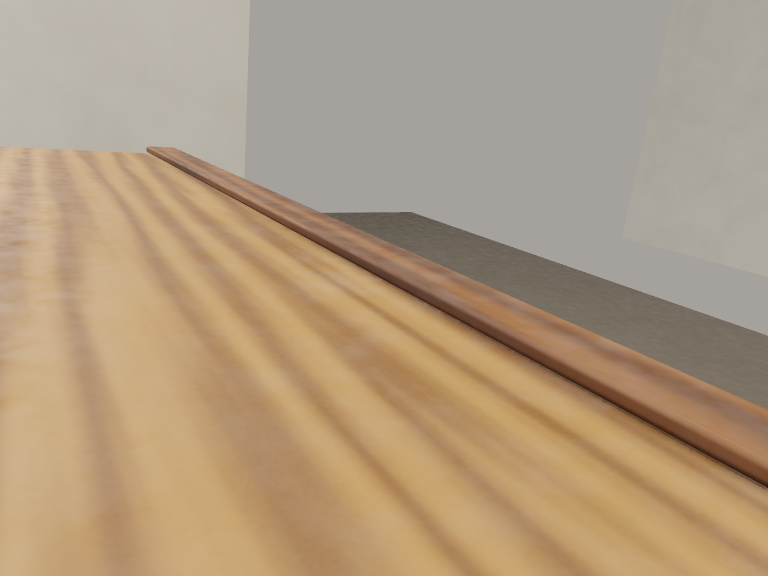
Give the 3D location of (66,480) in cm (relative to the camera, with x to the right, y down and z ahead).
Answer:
(-13.8, 8.3, 26.2)

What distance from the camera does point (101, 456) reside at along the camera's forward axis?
28.1 cm

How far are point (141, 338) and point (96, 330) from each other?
0.112ft

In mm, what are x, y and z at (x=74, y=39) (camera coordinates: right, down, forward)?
(-1443, -1159, 2813)

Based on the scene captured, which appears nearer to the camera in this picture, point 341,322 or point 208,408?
point 208,408

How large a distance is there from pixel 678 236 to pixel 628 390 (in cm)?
559.6

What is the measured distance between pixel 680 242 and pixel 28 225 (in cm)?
558.8

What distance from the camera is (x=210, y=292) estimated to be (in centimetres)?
52.1

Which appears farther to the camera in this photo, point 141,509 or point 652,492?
point 652,492

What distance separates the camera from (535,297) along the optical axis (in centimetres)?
355.5

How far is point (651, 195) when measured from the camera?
5.564 m

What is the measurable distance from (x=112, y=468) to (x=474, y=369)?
23.8 centimetres

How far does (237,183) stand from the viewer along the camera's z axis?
1044 millimetres

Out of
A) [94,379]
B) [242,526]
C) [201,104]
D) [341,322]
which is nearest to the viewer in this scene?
[242,526]

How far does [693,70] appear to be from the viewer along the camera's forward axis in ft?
16.894

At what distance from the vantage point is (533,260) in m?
4.494

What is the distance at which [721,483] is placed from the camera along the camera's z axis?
1.022ft

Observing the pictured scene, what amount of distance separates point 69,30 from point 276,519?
3179 mm

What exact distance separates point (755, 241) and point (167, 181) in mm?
5034

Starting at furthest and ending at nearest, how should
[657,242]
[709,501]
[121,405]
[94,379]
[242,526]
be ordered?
[657,242], [94,379], [121,405], [709,501], [242,526]

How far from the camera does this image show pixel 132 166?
4.019 feet

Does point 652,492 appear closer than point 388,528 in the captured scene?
No

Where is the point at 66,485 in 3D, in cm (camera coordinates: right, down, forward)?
(-13.6, 8.5, 25.8)
